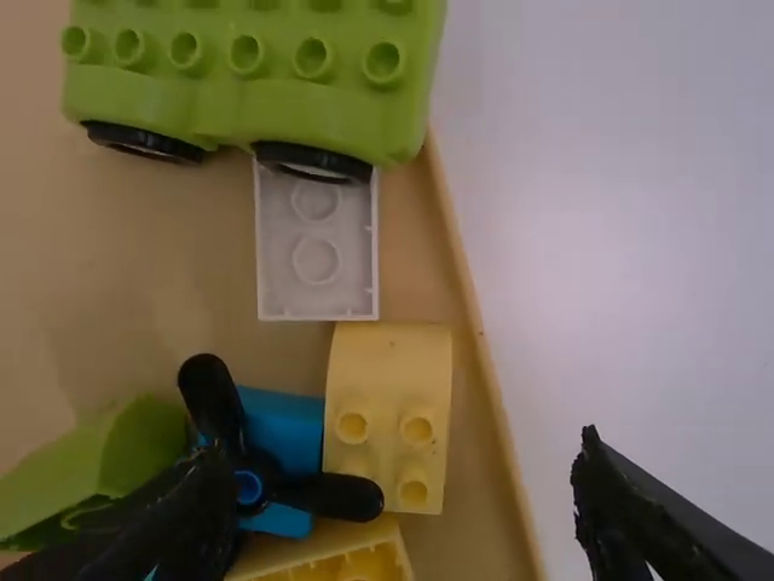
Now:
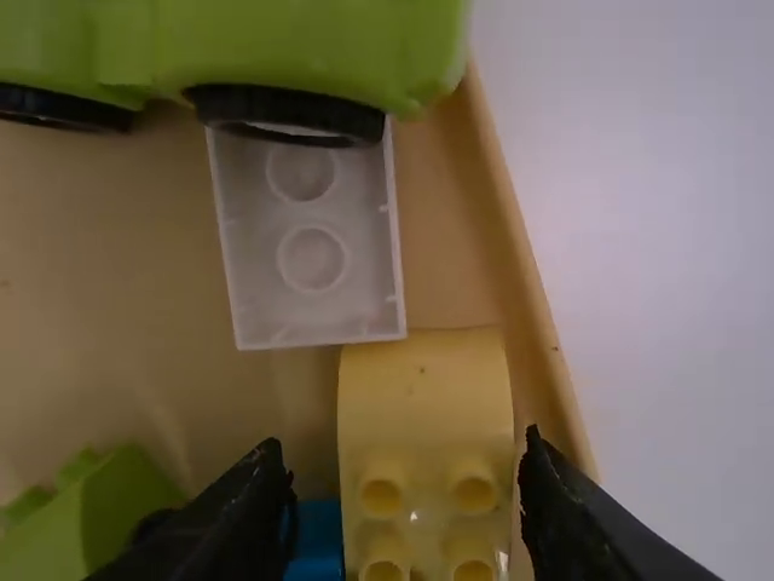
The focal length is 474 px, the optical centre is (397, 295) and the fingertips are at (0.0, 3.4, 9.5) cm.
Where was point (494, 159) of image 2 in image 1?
[445, 201]
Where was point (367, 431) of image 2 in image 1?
[344, 380]
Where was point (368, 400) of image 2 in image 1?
[351, 360]
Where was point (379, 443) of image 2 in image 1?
[355, 389]
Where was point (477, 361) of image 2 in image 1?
[431, 343]
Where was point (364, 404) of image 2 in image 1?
[344, 362]
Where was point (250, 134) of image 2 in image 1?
[284, 173]
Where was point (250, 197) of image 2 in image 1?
[279, 215]
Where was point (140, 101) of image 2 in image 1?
[216, 145]
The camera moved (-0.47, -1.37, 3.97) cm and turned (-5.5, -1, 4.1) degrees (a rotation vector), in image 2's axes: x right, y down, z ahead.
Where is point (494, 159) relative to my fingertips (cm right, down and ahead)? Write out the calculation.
Match in image 1: (445, 201)
Lens distortion: small
With the camera's turn undone = (445, 201) rotated by (5.5, 1, -4.1) degrees = (446, 149)
Shift in x = 446 - 494 = -48 px
Pixels from centre = 446 - 397 = 49 px
Depth = (focal length * move right - pixels from centre * move ahead) / shift = (474 * (-0.47) - 49 * 3.97) / (-48) = (-222.78 - 194.53) / (-48) = -417.31 / (-48) = 8.7 cm
Right of the camera = (x - centre x) * depth / focal length = (494 - 397) * 8.7 / 474 = 1.8 cm
Down from the camera = (y - centre y) * depth / focal length = (159 - 295) * 8.7 / 474 = -2.5 cm
Offset = (right, down, depth) - fingertips = (1.8, -2.5, 8.7) - (0.0, 3.4, 9.5) = (1.8, -5.9, -0.8) cm
Between the fingers? no
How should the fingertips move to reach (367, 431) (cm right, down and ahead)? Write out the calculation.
Match in image 1: (344, 380)
Lens distortion: small
With the camera's turn undone = (344, 380) rotated by (5.5, 1, -4.1) degrees = (357, 337)
Shift in y = 337 - 431 = -94 px
Pixels from centre = 337 - 295 = 42 px
Depth = (focal length * move down - pixels from centre * move ahead) / shift = (474 * (-1.37) - 42 * 3.97) / (-94) = (-649.38 - 166.74) / (-94) = -816.12 / (-94) = 8.7 cm
Right of the camera = (x - centre x) * depth / focal length = (367 - 397) * 8.7 / 474 = -0.6 cm
Down from the camera = (y - centre y) * depth / focal length = (431 - 295) * 8.7 / 474 = 2.5 cm
Offset = (right, down, depth) - fingertips = (-0.6, 2.5, 8.7) - (0.0, 3.4, 9.5) = (-0.6, -0.9, -0.8) cm
Between the fingers? maybe
